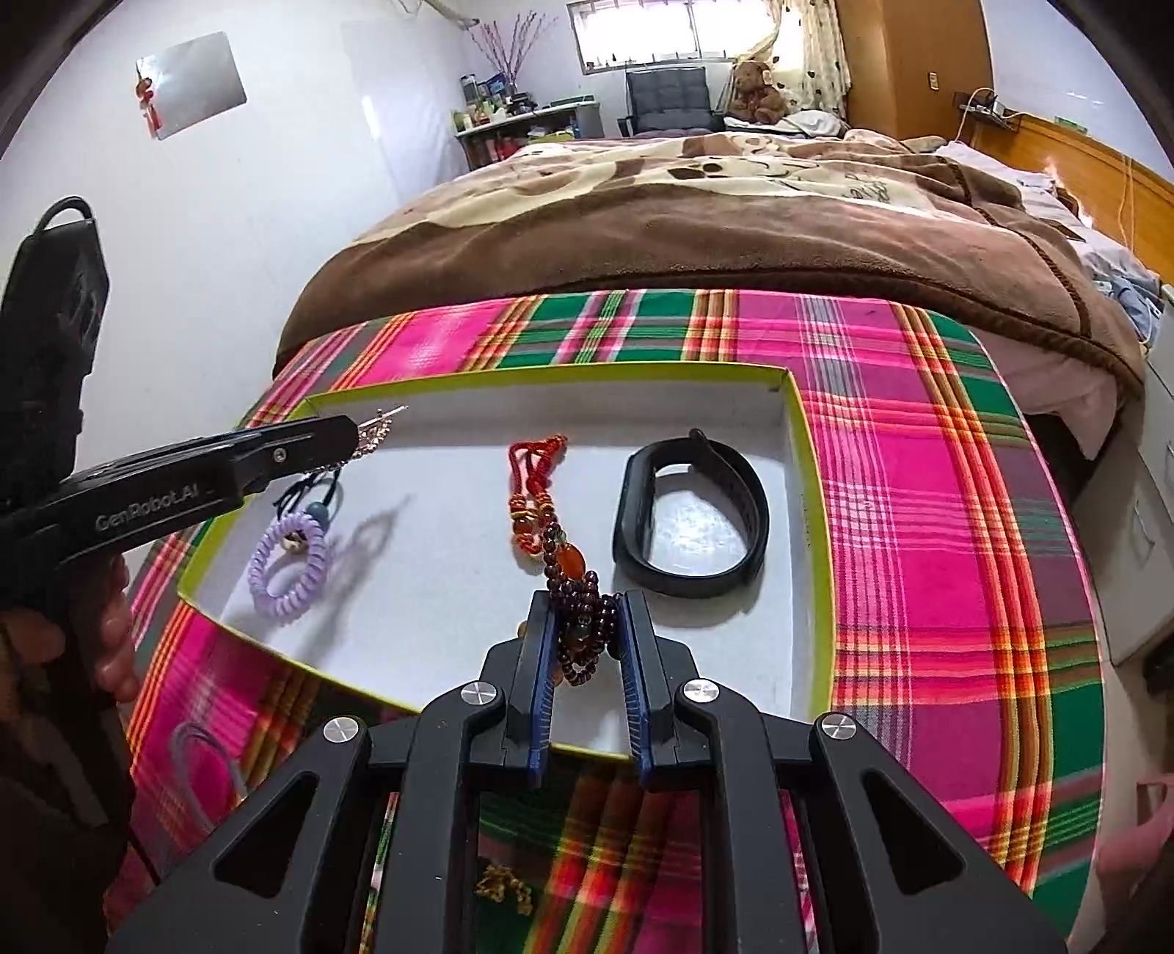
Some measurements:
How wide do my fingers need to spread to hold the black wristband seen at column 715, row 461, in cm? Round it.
~5 centimetres.
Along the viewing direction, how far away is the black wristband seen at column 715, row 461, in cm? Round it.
~17 centimetres.
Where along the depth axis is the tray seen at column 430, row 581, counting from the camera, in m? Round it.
~0.18 metres.
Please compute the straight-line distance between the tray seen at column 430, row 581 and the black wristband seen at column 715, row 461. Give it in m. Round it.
~0.12 metres.
